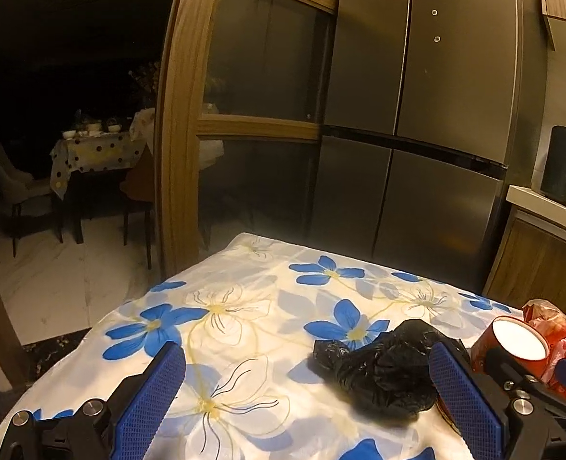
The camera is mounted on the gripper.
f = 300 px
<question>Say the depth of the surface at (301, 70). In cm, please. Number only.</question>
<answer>113.1</answer>
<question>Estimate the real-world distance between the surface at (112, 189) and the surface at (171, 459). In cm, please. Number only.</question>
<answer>243.3</answer>
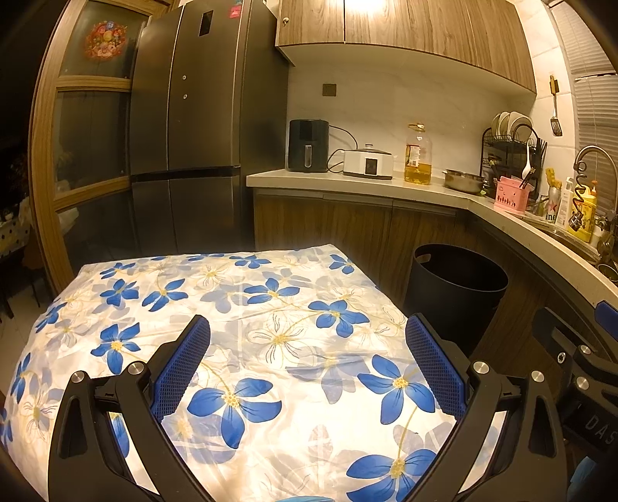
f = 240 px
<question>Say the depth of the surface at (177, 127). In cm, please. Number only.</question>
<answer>84.9</answer>
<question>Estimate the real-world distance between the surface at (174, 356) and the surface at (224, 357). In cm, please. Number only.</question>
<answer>23.4</answer>
